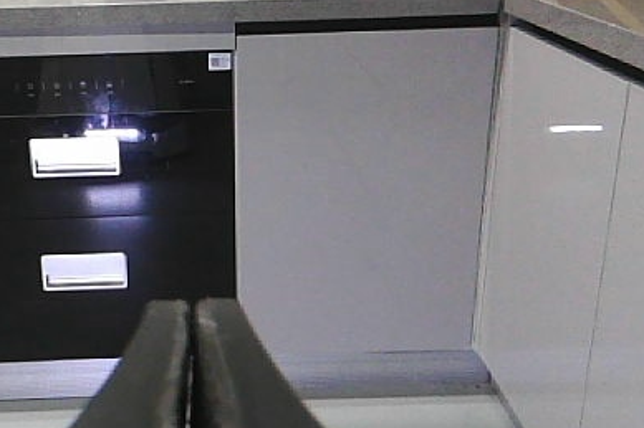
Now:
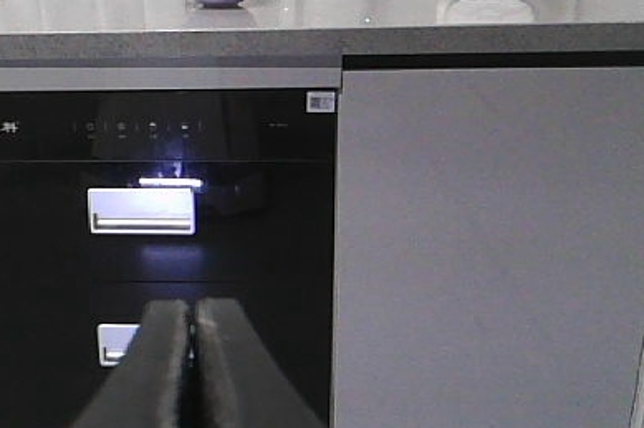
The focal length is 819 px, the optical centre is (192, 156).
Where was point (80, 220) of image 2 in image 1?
[23, 166]
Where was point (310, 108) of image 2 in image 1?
[211, 66]
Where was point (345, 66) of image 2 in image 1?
[237, 32]
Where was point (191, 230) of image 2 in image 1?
[117, 172]
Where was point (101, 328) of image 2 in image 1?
[44, 258]
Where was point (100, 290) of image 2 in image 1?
[41, 226]
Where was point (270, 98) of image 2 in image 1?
[179, 59]
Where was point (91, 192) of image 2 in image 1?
[32, 142]
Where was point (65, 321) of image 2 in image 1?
[13, 255]
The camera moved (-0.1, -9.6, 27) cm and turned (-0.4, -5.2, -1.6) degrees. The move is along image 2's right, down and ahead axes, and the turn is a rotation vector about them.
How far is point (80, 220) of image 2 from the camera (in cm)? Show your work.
In image 1: (23, 166)
Lens distortion: small
With the camera's turn undone = (23, 166) rotated by (0.4, 5.2, 1.6) degrees = (99, 157)
Shift in y = 157 − 220 = -63 px
Pixels from centre = 157 − 156 = 1 px
Depth = (focal length × move down − pixels from centre × move ahead) ÷ shift = (819 × (-9.6) − 1 × 27) ÷ (-63) = (-7862.4 − 27) ÷ (-63) = -7889.4 ÷ (-63) = 125.2 cm
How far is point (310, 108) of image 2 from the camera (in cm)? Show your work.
In image 1: (211, 66)
Lens distortion: small
With the camera's turn undone = (211, 66) rotated by (0.4, 5.2, 1.6) degrees = (288, 61)
Shift in y = 61 − 108 = -47 px
Pixels from centre = 61 − 156 = -95 px
Depth = (focal length × move down − pixels from centre × move ahead) ÷ shift = (819 × (-9.6) − (-95) × 27) ÷ (-47) = (-7862.4 − (-2565)) ÷ (-47) = -5297.4 ÷ (-47) = 112.7 cm
